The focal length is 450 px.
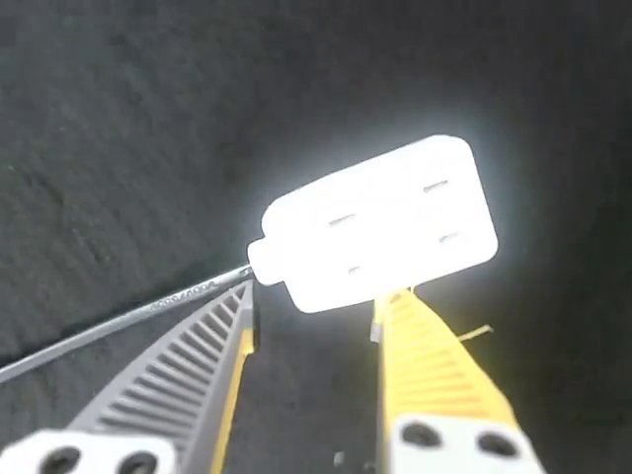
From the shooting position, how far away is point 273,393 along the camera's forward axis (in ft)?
0.45

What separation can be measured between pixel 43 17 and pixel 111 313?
3.12 inches

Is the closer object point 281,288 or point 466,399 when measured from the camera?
point 466,399

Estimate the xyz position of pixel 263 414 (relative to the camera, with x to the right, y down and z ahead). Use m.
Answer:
(-0.013, 0.056, 0.138)

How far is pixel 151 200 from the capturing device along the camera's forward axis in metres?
0.12

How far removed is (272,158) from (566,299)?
91 millimetres

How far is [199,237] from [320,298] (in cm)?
3.9

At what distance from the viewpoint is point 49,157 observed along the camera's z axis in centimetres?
11.9

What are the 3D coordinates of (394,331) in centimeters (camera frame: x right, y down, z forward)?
(2.1, 2.3, 10.5)

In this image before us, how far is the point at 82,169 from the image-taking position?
0.393 ft

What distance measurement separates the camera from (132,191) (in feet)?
0.40

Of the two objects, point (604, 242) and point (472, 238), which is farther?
point (604, 242)

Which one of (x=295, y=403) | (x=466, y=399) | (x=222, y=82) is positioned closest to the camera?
(x=466, y=399)

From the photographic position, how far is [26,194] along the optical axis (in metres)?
0.12

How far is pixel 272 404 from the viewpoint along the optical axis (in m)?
0.14

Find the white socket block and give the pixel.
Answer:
(375,227)

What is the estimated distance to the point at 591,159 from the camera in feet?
0.38
